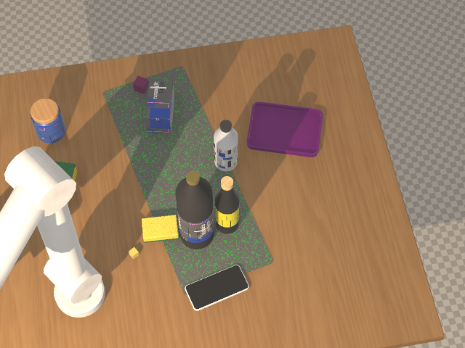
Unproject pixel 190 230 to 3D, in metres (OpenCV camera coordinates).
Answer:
(-0.102, 0.138, 2.250)

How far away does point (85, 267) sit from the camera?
213.0 cm

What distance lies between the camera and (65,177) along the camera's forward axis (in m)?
1.74

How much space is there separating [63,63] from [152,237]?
5.039 ft

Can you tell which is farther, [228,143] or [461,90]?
[461,90]

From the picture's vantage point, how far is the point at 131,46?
12.158 ft

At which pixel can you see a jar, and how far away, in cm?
(47, 120), 240.2 cm

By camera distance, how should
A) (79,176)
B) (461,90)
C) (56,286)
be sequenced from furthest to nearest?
(461,90) → (79,176) → (56,286)

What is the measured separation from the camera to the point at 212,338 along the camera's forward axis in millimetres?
2236

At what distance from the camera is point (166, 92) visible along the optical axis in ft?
8.15

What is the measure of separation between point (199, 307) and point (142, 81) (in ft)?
2.23

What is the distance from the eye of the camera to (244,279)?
2.30 metres

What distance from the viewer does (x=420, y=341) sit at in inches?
88.07

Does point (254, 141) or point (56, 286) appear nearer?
point (56, 286)

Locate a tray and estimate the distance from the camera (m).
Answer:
(285,129), 2.520 m

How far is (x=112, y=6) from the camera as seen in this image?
380.3 cm

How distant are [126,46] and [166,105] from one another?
1.31 meters

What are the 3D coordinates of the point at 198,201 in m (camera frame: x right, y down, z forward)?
(-0.079, 0.065, 2.135)

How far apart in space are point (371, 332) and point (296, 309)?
191mm
